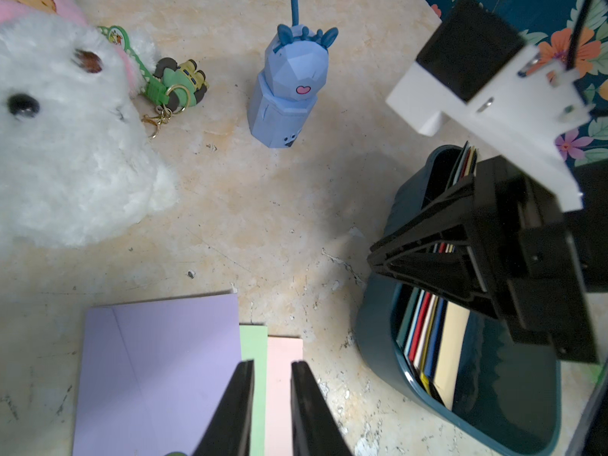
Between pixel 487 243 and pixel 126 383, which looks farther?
pixel 126 383

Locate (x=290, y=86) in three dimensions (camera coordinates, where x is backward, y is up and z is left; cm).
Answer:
(-22.3, 11.6, 1.3)

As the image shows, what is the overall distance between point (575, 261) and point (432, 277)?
0.059m

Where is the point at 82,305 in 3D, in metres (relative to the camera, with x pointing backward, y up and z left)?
(-0.171, -0.054, 0.164)

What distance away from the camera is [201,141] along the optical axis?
254 millimetres

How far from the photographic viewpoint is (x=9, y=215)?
0.365 ft

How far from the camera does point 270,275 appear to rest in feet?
0.775

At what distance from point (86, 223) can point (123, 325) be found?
0.270ft

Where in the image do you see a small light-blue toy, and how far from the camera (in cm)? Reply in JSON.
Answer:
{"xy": [290, 86], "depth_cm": 22.3}

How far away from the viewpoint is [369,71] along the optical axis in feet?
1.346

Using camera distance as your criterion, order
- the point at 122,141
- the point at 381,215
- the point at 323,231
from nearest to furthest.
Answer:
the point at 122,141
the point at 323,231
the point at 381,215

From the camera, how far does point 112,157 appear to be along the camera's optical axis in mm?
140

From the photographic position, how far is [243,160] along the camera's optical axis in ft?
0.874

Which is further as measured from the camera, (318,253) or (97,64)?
(318,253)

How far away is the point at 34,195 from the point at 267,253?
168 mm

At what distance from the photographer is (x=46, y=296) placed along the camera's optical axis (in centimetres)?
16.3

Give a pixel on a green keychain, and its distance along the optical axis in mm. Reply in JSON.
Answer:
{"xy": [176, 84], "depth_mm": 235}

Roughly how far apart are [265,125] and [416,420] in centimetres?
30.3

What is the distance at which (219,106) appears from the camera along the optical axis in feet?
0.912
